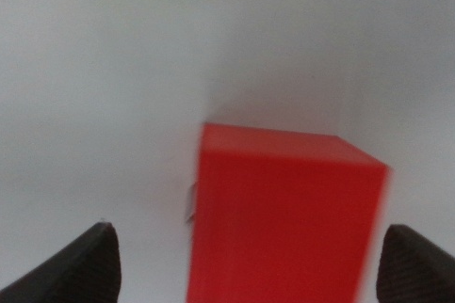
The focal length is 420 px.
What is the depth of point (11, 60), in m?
0.13
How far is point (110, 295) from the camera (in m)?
0.12
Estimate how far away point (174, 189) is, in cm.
14.7
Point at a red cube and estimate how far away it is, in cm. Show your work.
Position in the image: (290, 184)
Endpoints: (194, 215), (370, 231)
Size in the image = √((370 - 194)² + (231 - 215)²) = 177 px
True size ≈ 5.0 cm
Distance = focal length × true size / size in the image = 420 × 5.0 / 177 = 11.9 cm
